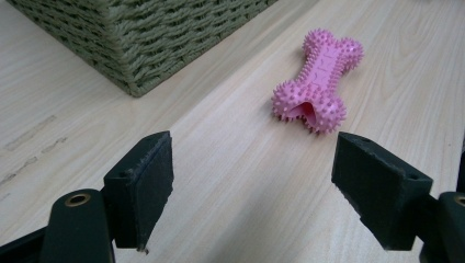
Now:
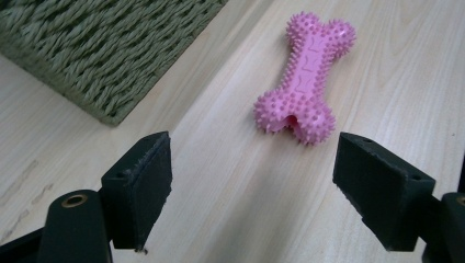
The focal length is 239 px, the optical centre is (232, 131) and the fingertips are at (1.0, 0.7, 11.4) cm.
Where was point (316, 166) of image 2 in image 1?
[325, 154]
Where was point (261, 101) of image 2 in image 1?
[281, 87]
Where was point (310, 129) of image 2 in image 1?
[325, 114]
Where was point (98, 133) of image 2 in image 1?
[120, 100]
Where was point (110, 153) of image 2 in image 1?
[128, 119]
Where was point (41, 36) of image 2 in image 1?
out of view
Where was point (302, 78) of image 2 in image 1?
[317, 75]
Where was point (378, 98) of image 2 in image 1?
[382, 107]
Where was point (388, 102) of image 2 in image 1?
[391, 112]
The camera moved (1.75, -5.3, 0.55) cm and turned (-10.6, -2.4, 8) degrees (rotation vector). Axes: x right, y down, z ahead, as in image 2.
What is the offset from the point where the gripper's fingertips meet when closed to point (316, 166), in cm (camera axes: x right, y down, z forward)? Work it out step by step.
In image 1: (325, 154)
Lens distortion: small
Without the rotation = (325, 154) rotated by (10.6, 2.4, -8) degrees = (336, 96)
Parallax in y = 96 - 166 = -70 px
Pixels from centre = 96 - 131 = -35 px
Depth = (focal length * move down - pixels from centre * move ahead) / parallax = (239 * (-5.3) - (-35) * 0.55) / (-70) = (-1266.7 - (-19.25)) / (-70) = -1247.45 / (-70) = 17.8 cm
Right of the camera = (x - centre x) * depth / focal length = (316 - 232) * 17.8 / 239 = 6.3 cm
Down from the camera = (y - centre y) * depth / focal length = (166 - 131) * 17.8 / 239 = 2.6 cm
From the fingertips = (right, down, depth) - fingertips = (6.3, 2.6, 17.8) - (1.0, 0.7, 11.4) = (5.3, 1.9, 6.4) cm
Is that point where the fingertips would close? no
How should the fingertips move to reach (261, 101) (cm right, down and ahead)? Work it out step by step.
In image 1: (281, 87)
Lens distortion: small
Without the rotation = (281, 87) rotated by (10.6, 2.4, -8) degrees = (284, 31)
Parallax in y = 31 - 101 = -70 px
Pixels from centre = 31 - 131 = -100 px
Depth = (focal length * move down - pixels from centre * move ahead) / parallax = (239 * (-5.3) - (-100) * 0.55) / (-70) = (-1266.7 - (-55)) / (-70) = -1211.7 / (-70) = 17.3 cm
Right of the camera = (x - centre x) * depth / focal length = (261 - 232) * 17.3 / 239 = 2.1 cm
Down from the camera = (y - centre y) * depth / focal length = (101 - 131) * 17.3 / 239 = -2.2 cm
From the fingertips = (right, down, depth) - fingertips = (2.1, -2.2, 17.3) - (1.0, 0.7, 11.4) = (1.1, -2.9, 5.9) cm
Is that point where the fingertips would close? no
